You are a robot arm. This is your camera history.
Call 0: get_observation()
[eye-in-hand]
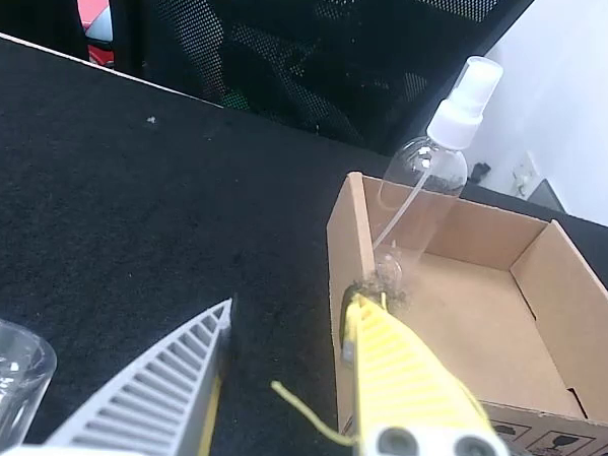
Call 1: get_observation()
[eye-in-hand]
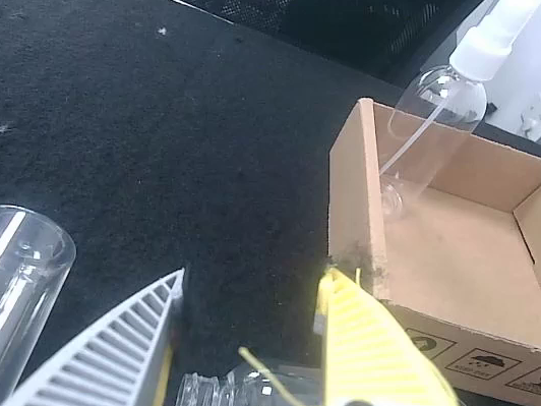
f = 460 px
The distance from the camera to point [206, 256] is nine inches.
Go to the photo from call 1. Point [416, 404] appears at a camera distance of three inches.
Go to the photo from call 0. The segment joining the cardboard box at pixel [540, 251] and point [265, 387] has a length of nine inches.
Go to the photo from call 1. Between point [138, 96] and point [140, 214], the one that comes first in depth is point [140, 214].
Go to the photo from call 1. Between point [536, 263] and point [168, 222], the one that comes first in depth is point [168, 222].
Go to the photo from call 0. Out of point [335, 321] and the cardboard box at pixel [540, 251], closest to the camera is point [335, 321].
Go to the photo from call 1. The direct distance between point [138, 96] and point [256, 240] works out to five inches.
